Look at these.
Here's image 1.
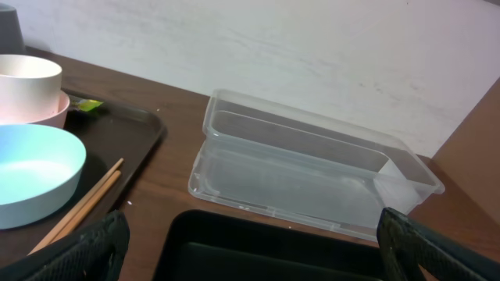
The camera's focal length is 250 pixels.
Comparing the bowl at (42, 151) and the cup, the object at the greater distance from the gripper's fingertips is the cup.
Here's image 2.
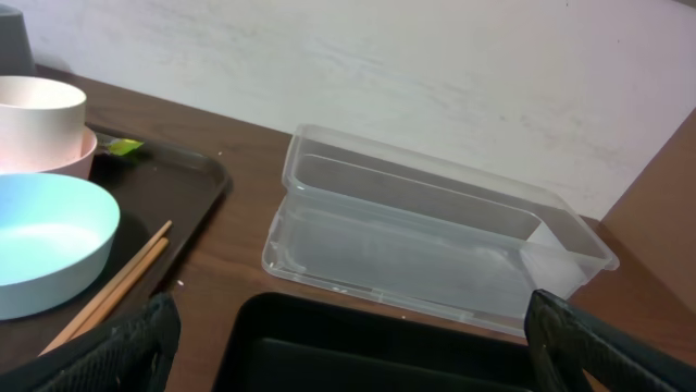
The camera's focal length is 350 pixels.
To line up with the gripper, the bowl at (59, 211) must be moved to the right in this image.
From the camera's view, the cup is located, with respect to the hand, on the left.
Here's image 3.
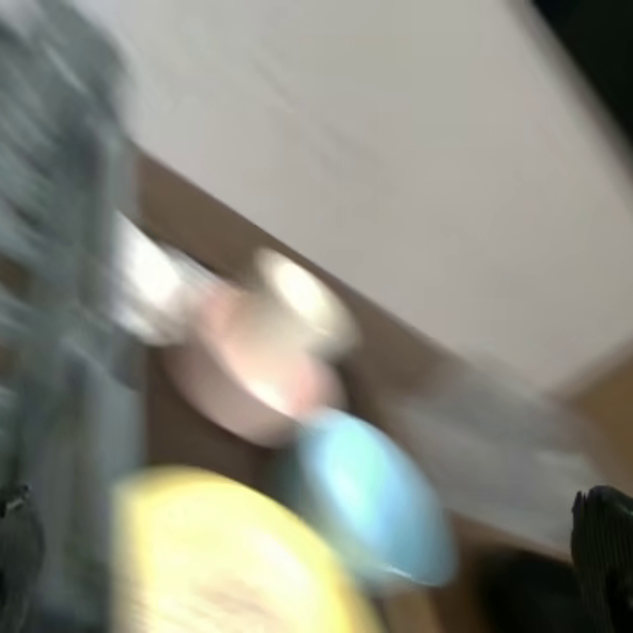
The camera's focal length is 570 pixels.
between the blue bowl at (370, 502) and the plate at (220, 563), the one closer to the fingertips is the plate.
